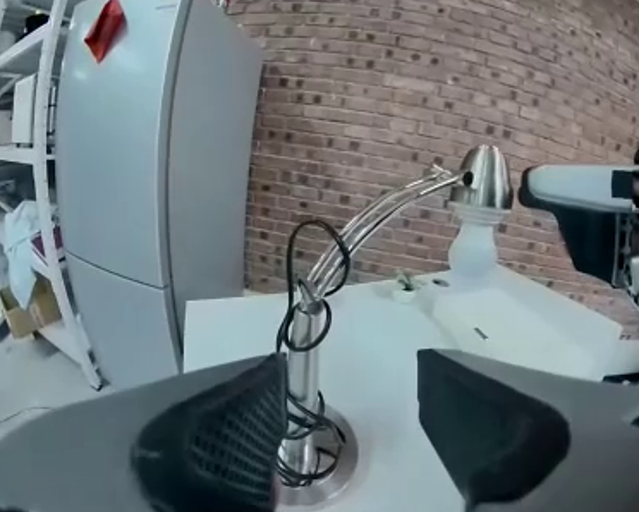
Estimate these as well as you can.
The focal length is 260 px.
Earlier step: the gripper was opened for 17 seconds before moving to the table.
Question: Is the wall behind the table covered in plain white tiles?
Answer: No, it's brick.

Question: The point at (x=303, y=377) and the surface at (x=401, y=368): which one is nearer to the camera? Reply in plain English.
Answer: Should be the point at (x=303, y=377).

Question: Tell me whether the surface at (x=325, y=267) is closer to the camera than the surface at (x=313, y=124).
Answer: yes

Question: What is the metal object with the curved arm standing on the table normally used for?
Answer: Lighting up a work area.

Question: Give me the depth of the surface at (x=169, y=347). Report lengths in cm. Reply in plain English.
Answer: Estimated at 80.3 cm.

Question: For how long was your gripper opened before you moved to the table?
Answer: 17 seconds

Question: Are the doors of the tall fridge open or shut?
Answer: The fridge doors are shut.

